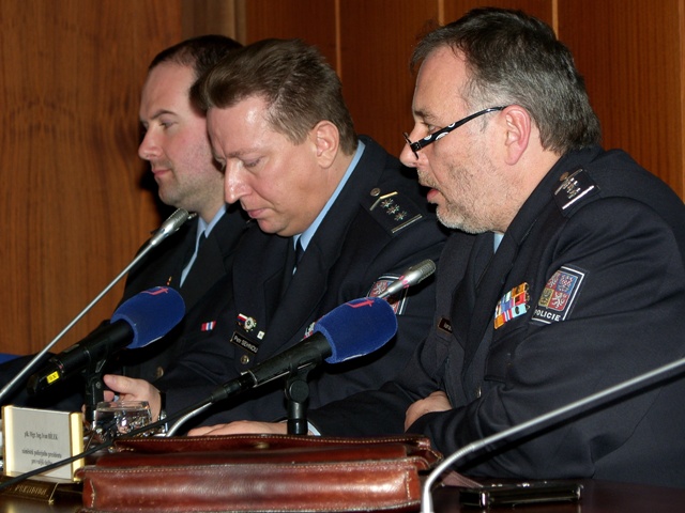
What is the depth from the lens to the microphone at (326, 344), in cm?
445.0
